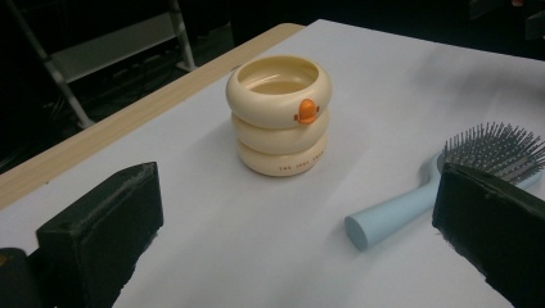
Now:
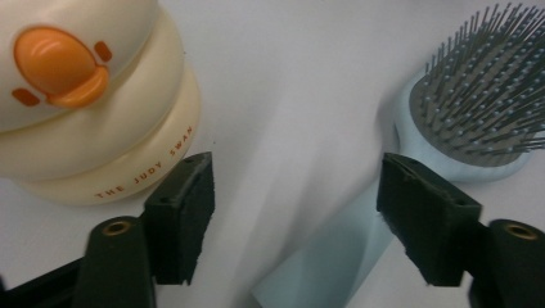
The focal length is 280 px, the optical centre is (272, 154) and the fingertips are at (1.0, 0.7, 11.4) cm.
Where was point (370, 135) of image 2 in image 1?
[414, 176]
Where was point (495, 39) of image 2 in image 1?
[487, 137]
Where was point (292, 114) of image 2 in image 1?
[371, 159]
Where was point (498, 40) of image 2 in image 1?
[488, 138]
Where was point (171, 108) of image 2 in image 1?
[319, 139]
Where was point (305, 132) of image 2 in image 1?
[377, 168]
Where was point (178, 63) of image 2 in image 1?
[327, 121]
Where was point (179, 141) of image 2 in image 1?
[317, 155]
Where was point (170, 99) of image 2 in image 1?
[321, 134]
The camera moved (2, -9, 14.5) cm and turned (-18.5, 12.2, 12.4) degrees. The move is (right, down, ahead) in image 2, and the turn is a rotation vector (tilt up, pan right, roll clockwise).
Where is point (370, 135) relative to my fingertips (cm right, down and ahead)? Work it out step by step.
In image 1: (414, 176)
Lens distortion: small
Without the rotation = (414, 176) rotated by (18.5, -12.2, -12.4) degrees = (341, 62)
Disparity in y = 62 - 135 = -73 px
Pixels from centre = 62 - 154 = -92 px
Depth = (focal length * move down - pixels from centre * move ahead) / disparity = (280 * (-9) - (-92) * 14.5) / (-73) = (-2520 - (-1334)) / (-73) = -1186 / (-73) = 16.2 cm
Right of the camera = (x - centre x) * depth / focal length = (370 - 272) * 16.2 / 280 = 5.7 cm
Down from the camera = (y - centre y) * depth / focal length = (135 - 154) * 16.2 / 280 = -1.1 cm
Offset = (right, down, depth) - fingertips = (5.7, -1.1, 16.2) - (1.0, 0.7, 11.4) = (4.7, -1.8, 4.8) cm
Would closing now pinch that exact spot? no
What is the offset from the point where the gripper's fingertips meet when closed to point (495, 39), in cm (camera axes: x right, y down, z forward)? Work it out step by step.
In image 1: (487, 137)
Lens distortion: small
Without the rotation = (487, 137) rotated by (18.5, -12.2, -12.4) degrees = (402, 10)
Disparity in x = 402 - 495 = -93 px
Pixels from centre = 402 - 272 = 130 px
Depth = (focal length * move right - pixels from centre * move ahead) / disparity = (280 * 2 - 130 * 14.5) / (-93) = (560 - 1885) / (-93) = -1325 / (-93) = 14.2 cm
Right of the camera = (x - centre x) * depth / focal length = (495 - 272) * 14.2 / 280 = 11.3 cm
Down from the camera = (y - centre y) * depth / focal length = (39 - 154) * 14.2 / 280 = -5.8 cm
Offset = (right, down, depth) - fingertips = (11.3, -5.8, 14.2) - (1.0, 0.7, 11.4) = (10.3, -6.5, 2.8) cm
Would closing now pinch that exact spot? no
